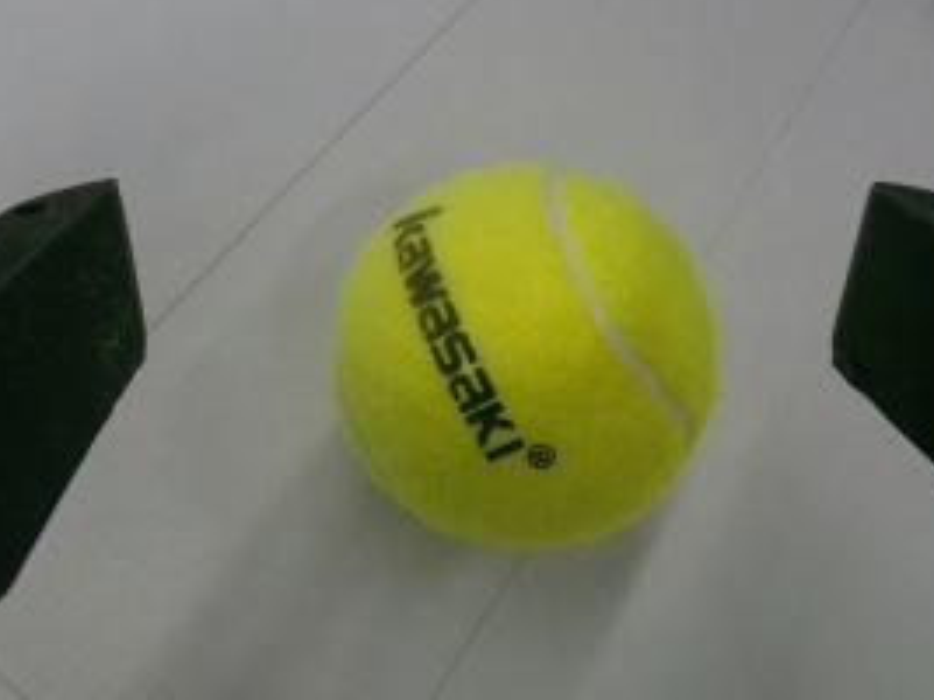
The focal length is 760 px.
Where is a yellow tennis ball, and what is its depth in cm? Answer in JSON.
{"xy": [526, 351], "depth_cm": 10.5}
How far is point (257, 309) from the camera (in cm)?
16.8
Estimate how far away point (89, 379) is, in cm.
8.1
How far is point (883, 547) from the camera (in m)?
0.160
